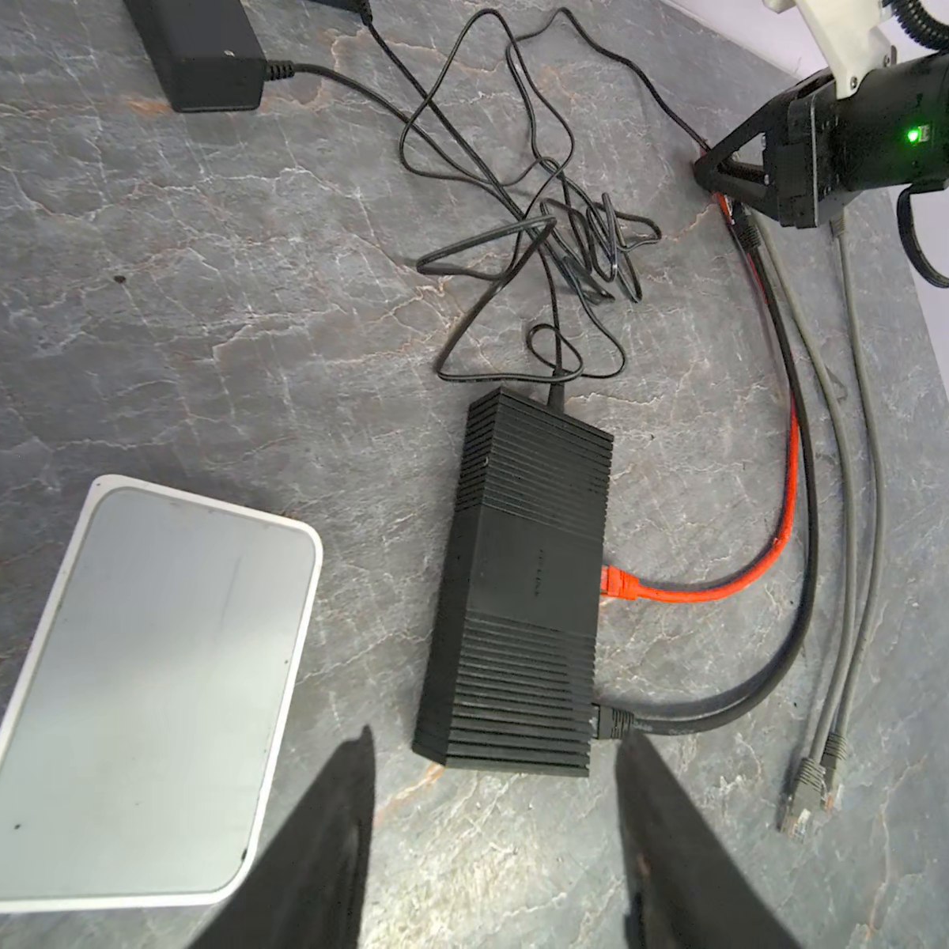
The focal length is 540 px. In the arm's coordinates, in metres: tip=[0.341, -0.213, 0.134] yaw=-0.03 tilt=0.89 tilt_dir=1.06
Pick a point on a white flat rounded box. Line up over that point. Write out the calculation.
White flat rounded box: pixel (142, 682)
Spot straight below the gripper: (311, 708)
Error right in the image ≈ -0.053 m
Error up in the image ≈ 0.011 m
Image right, in the arm's axes = (cos(yaw), sin(yaw)) = (cos(-0.03), sin(-0.03)) = (1.000, -0.030)
Image up, in the arm's axes = (-sin(yaw), cos(yaw)) = (0.030, 1.000)
Move = error right * image right + error up * image up = -0.053 * (1.000, -0.030) + 0.011 * (0.030, 1.000) = (-0.053, 0.013) m
Target = tip + move = (0.341, -0.213) + (-0.053, 0.013) = (0.288, -0.200) m
Length of the move = sqrt((-0.053)^2 + 0.013^2) = 0.055 m
Lined up before the move (within 0.02 m)? 0.055 >= 0.02, so no
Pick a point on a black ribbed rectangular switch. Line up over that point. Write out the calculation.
Black ribbed rectangular switch: pixel (523, 576)
Spot straight below the gripper: (311, 708)
Error right in the image ≈ 0.074 m
Error up in the image ≈ 0.045 m
Image right, in the arm's axes = (cos(yaw), sin(yaw)) = (cos(-0.03), sin(-0.03)) = (1.000, -0.030)
Image up, in the arm's axes = (-sin(yaw), cos(yaw)) = (0.030, 1.000)
Move = error right * image right + error up * image up = 0.074 * (1.000, -0.030) + 0.045 * (0.030, 1.000) = (0.075, 0.043) m
Target = tip + move = (0.341, -0.213) + (0.075, 0.043) = (0.416, -0.170) m
Length of the move = sqrt(0.075^2 + 0.043^2) = 0.086 m
Lined up before the move (within 0.02 m)? 0.086 >= 0.02, so no
